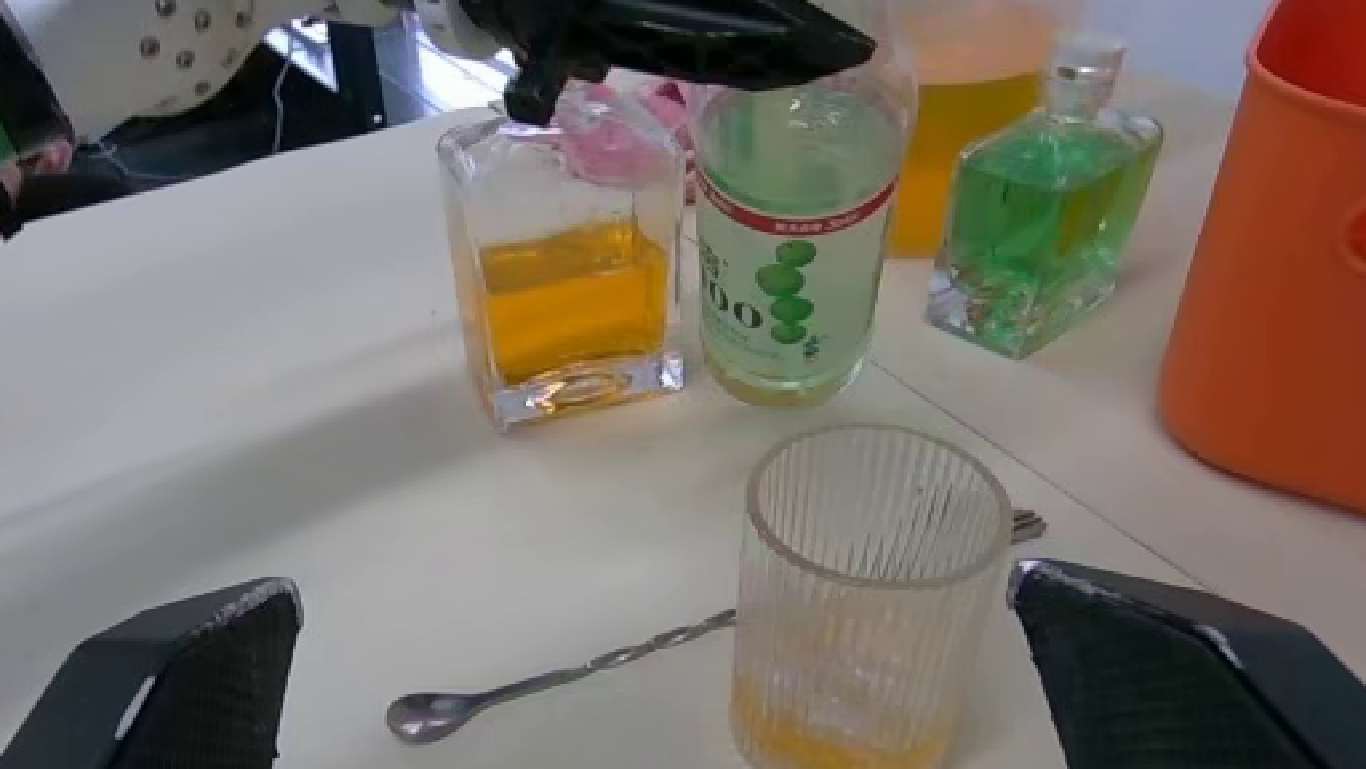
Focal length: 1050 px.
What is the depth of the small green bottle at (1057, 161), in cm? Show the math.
Actual size: about 13.5 cm
Edge pixels: (995, 350), (1099, 39)
Apparent size = sqrt((1099 - 995)^2 + (350 - 39)^2) = 328 px
Distance = focal length * actual size / apparent size = 1050 * 13.5 / 328 = 43.2 cm
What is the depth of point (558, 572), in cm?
39.1
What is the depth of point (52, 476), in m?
0.448
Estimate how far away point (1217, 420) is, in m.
0.400
